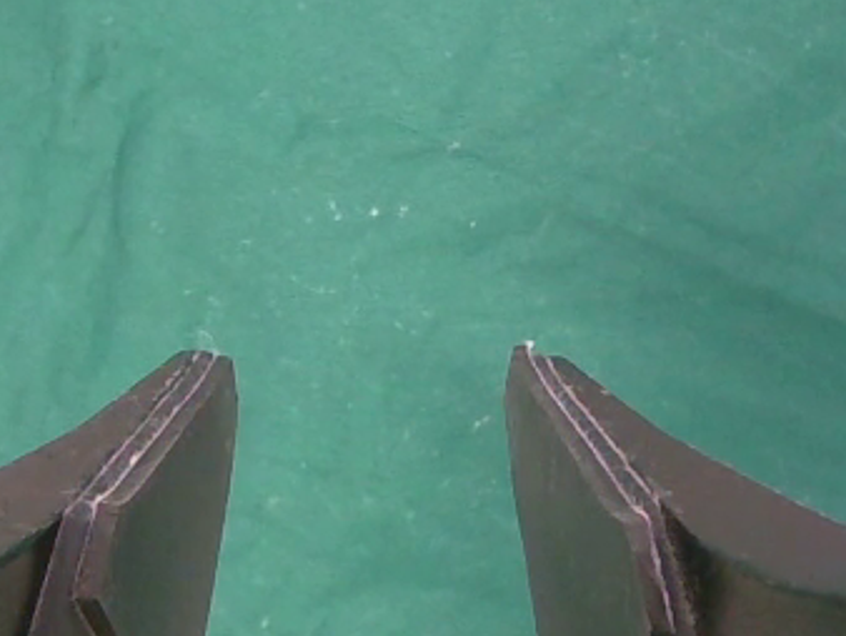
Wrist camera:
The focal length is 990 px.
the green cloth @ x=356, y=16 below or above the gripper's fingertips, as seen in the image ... above
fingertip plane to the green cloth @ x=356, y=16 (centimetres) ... 16.6
